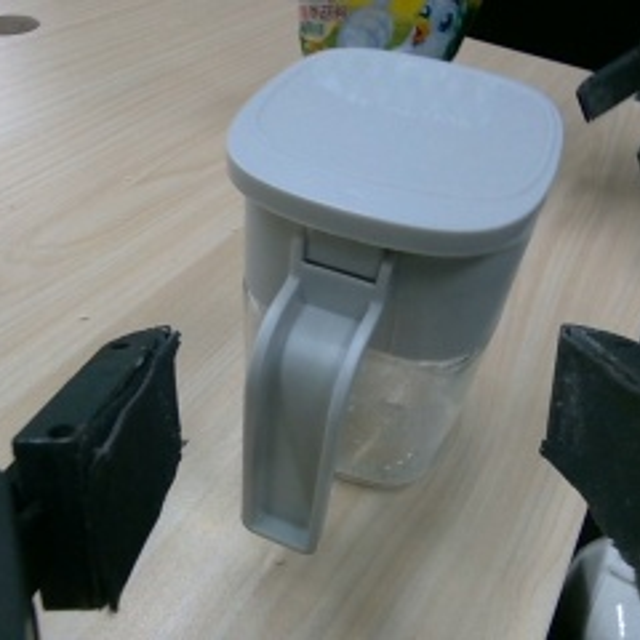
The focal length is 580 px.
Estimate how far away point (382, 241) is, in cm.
11.3
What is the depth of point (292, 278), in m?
0.127
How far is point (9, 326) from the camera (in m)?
0.237
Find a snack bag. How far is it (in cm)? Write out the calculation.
Location: (420, 28)
Edges: (300, 30), (465, 30)
Apparent size = 465 - 300 = 165 px
Real size: about 9.1 cm
Distance from the camera = focal length * real size / apparent size = 580 * 9.1 / 165 = 32.0 cm
